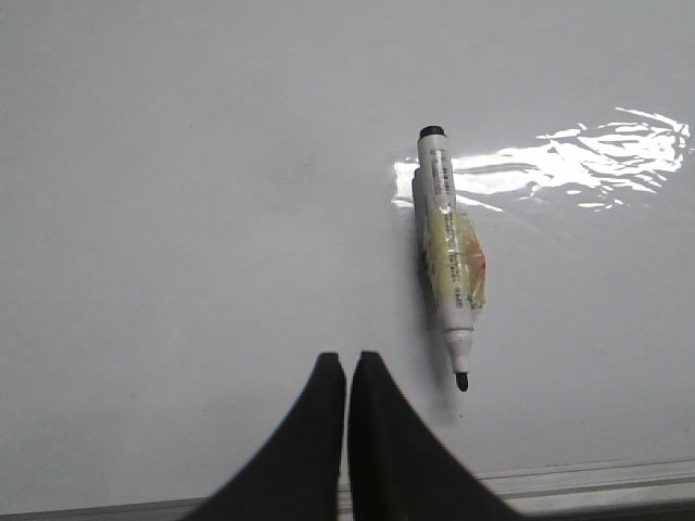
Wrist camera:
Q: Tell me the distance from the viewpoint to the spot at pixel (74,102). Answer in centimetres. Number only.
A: 31.5
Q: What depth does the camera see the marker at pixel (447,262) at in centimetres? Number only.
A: 24.3
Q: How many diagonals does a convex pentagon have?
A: A convex pentagon has five diagonals.
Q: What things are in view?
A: A white marker, a small yellowish and reddish lump beside it, a pale shiny surface, and dark gripper fingers.
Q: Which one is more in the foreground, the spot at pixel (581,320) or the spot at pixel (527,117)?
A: spot at pixel (581,320)
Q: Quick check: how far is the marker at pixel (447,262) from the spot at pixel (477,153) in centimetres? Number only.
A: 8.1
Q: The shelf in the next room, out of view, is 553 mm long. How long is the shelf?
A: 553 mm
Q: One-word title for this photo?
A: Marker
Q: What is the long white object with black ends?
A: It looks like a marker.
